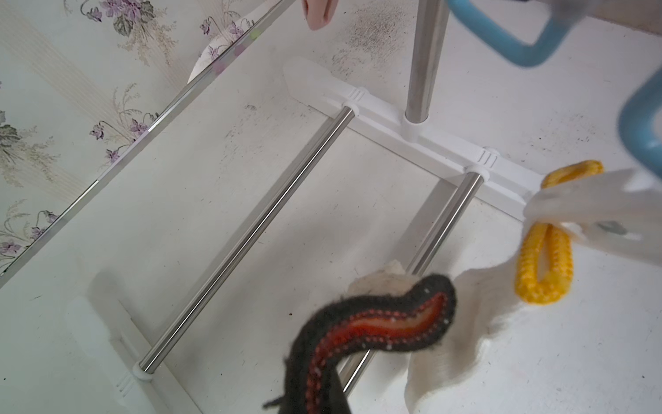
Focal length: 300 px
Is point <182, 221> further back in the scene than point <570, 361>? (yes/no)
yes
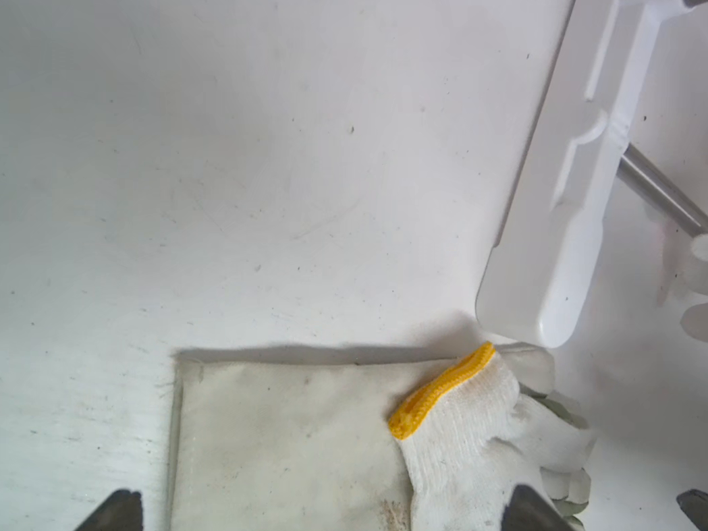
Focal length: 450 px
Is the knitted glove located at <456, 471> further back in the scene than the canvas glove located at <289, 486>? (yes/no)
yes
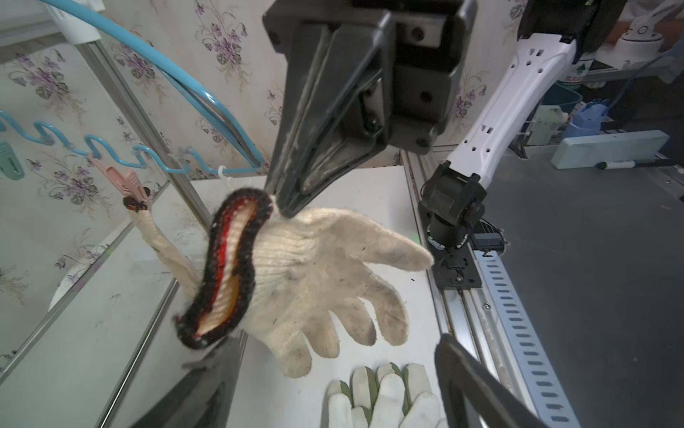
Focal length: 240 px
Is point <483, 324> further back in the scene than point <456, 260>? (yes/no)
no
